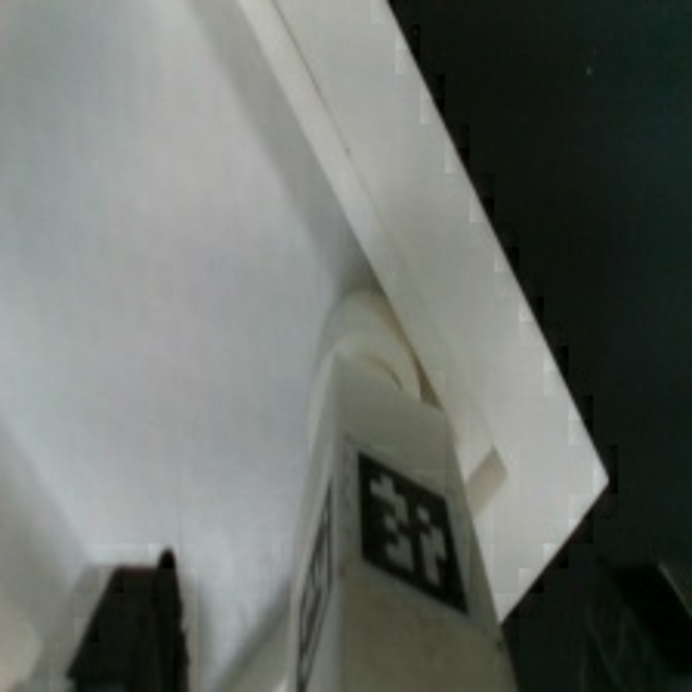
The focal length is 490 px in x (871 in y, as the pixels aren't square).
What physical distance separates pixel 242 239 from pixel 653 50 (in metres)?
0.131

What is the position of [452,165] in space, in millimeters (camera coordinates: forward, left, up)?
(127, -26, 26)

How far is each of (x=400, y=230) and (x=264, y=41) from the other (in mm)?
44

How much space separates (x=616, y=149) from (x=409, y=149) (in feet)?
0.234

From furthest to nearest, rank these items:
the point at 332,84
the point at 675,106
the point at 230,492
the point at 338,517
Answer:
the point at 230,492 → the point at 675,106 → the point at 332,84 → the point at 338,517

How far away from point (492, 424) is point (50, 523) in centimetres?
16.1

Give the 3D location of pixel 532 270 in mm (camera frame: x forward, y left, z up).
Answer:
(158, -59, 13)

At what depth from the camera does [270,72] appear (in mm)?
152

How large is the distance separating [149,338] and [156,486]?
3.2 cm

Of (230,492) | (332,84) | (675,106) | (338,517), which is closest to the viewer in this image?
(338,517)

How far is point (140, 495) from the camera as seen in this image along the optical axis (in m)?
0.179

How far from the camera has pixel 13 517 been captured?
7.24 inches

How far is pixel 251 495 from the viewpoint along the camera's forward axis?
0.177m

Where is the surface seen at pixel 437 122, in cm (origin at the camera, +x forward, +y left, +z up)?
(12.5, -2.2, 3.2)

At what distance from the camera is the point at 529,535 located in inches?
5.61

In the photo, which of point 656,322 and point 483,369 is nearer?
point 483,369

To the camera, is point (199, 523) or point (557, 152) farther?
point (199, 523)

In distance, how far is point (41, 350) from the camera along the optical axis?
0.172 metres

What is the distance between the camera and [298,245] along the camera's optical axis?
16.1 centimetres

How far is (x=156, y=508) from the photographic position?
0.590 ft

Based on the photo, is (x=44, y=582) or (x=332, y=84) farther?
(x=44, y=582)

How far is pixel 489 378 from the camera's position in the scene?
13.6 centimetres

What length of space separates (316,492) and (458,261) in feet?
0.178
